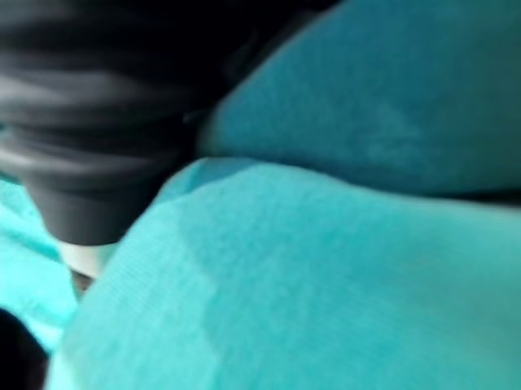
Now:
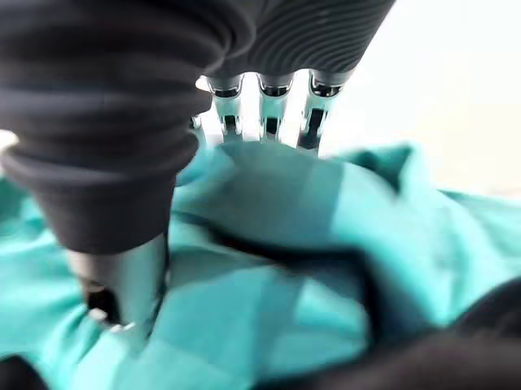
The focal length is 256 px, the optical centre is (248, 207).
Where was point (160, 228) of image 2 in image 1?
on the gripper
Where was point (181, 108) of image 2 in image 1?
on the gripper
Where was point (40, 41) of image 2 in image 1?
on the gripper
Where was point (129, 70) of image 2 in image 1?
on the gripper
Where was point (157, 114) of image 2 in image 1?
on the gripper
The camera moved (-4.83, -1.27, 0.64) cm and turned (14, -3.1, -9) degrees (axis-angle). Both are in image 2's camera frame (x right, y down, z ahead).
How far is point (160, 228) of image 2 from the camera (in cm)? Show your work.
Match in image 1: it moves with the camera, so can't triangulate
Depth ≈ 6.8 cm
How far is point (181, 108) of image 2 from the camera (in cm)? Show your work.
Match in image 1: it moves with the camera, so can't triangulate
Depth ≈ 5.5 cm
